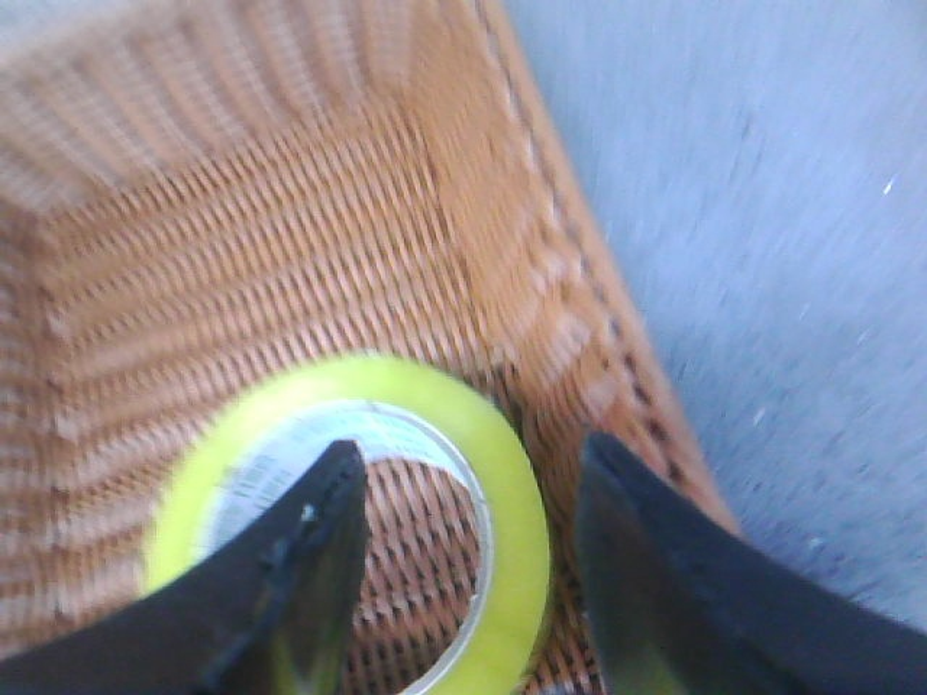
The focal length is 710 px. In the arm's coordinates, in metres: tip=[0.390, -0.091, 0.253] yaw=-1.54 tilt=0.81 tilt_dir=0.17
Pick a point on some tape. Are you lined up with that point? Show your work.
Tape: pixel (397, 406)
Going straight down, the gripper lands at: (494, 571)
Gap right in the picture: about -0.028 m
Gap up in the picture: about 0.045 m
Picture right, in the arm's axes = (cos(yaw), sin(yaw)) = (cos(-1.54), sin(-1.54)) = (0.031, -1.000)
Picture up, in the arm's axes = (-sin(yaw), cos(yaw)) = (1.000, 0.031)
Move = gap right * picture right + gap up * picture up = -0.028 * (0.031, -1.000) + 0.045 * (1.000, 0.031) = (0.044, 0.029) m
Goal = tip + move = (0.390, -0.091) + (0.044, 0.029) = (0.434, -0.062) m
Length of the move = sqrt(0.044^2 + 0.029^2) = 0.053 m
Lined up (within 0.02 m)? 0.053 >= 0.02, so no
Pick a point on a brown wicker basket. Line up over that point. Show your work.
Brown wicker basket: pixel (255, 187)
Going straight down, the gripper lands at: (494, 571)
Gap right in the picture: about -0.108 m
Gap up in the picture: about 0.162 m
Picture right, in the arm's axes = (cos(yaw), sin(yaw)) = (cos(-1.54), sin(-1.54)) = (0.031, -1.000)
Picture up, in the arm's axes = (-sin(yaw), cos(yaw)) = (1.000, 0.031)
Move = gap right * picture right + gap up * picture up = -0.108 * (0.031, -1.000) + 0.162 * (1.000, 0.031) = (0.159, 0.113) m
Goal = tip + move = (0.390, -0.091) + (0.159, 0.113) = (0.549, 0.022) m
Length of the move = sqrt(0.159^2 + 0.113^2) = 0.195 m
Lined up before moving (within 0.02 m)? 0.195 >= 0.02, so no
